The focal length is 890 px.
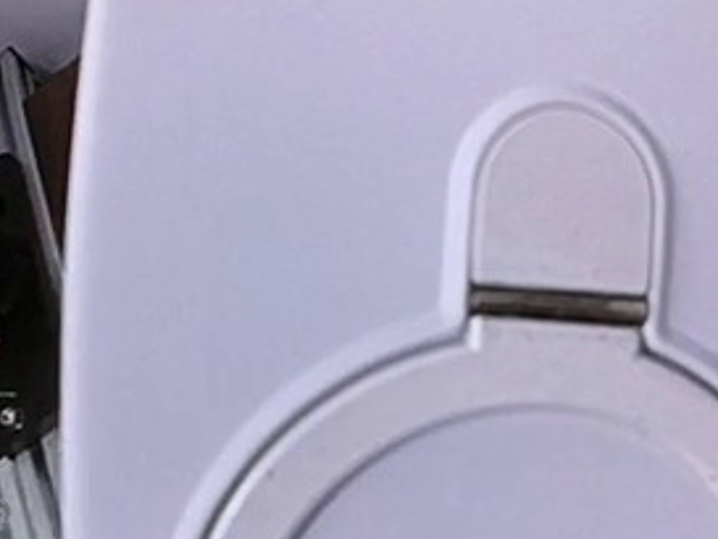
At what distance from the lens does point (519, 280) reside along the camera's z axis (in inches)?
2.55

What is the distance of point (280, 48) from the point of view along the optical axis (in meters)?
0.065

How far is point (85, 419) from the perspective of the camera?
65 mm

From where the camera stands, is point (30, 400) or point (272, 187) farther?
point (30, 400)

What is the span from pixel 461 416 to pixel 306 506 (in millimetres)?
13

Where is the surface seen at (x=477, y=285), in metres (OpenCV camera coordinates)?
(0.009, 0.001, 0.065)

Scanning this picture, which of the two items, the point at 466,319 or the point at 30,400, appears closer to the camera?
the point at 466,319

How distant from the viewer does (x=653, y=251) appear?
0.065m

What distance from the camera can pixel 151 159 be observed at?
0.065 meters

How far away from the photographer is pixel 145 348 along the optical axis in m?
0.065

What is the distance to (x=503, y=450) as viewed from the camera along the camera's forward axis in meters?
0.065

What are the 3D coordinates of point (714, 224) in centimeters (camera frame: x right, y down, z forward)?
(2.7, -0.4, 6.6)

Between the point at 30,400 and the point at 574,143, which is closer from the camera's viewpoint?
the point at 574,143

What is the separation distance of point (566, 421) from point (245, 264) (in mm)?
26

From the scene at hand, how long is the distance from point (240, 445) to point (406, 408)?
1.2cm

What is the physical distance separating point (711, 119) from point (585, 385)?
23 millimetres

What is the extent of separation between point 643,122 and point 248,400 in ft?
0.119

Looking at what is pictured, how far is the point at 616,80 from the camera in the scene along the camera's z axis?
0.215ft

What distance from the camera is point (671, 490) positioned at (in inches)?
2.58

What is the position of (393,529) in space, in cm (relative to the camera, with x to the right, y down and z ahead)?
(0.2, 1.9, 6.5)
